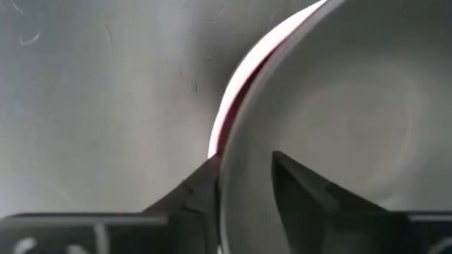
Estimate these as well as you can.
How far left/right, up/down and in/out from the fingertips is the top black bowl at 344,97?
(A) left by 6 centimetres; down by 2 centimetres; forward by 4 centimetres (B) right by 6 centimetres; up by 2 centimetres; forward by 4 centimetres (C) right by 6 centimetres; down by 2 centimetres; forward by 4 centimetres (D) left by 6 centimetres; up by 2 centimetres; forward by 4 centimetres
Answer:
(B)
